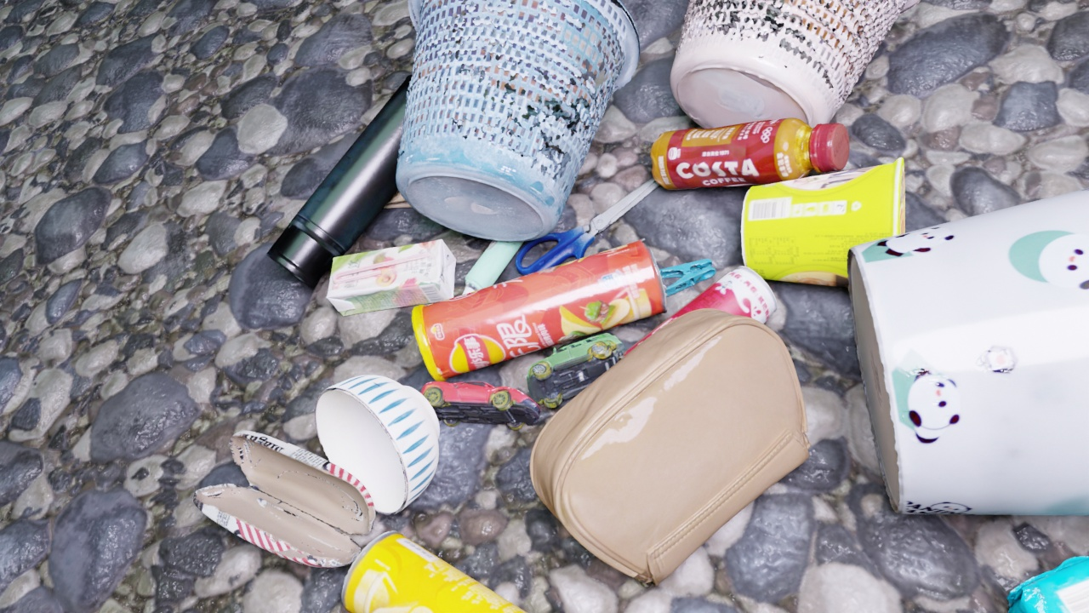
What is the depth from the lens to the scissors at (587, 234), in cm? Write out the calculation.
Opposite edges: (515, 260), (657, 187)
True size across the view ~ 15.9 cm
Apparent size = sqrt((657 - 515)**2 + (260 - 187)**2) = 160 px
Focal length ~ 780 px
Distance = focal length * true size / apparent size = 780 * 15.9 / 160 = 77.5 cm
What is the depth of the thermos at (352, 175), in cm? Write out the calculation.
Opposite edges: (409, 81), (268, 256)
True size across the view ~ 23.8 cm
Apparent size = sqrt((409 - 268)**2 + (256 - 81)**2) = 225 px
Distance = focal length * true size / apparent size = 780 * 23.8 / 225 = 82.5 cm
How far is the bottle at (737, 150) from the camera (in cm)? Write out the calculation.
Opposite edges: (652, 163), (848, 143)
True size across the view ~ 18.0 cm
Apparent size = sqrt((848 - 652)**2 + (163 - 143)**2) = 197 px
Distance = focal length * true size / apparent size = 780 * 18.0 / 197 = 71.3 cm
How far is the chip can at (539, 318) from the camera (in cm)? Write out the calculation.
Opposite edges: (417, 345), (660, 273)
True size across the view ~ 22.5 cm
Apparent size = sqrt((660 - 417)**2 + (345 - 273)**2) = 253 px
Distance = focal length * true size / apparent size = 780 * 22.5 / 253 = 69.4 cm
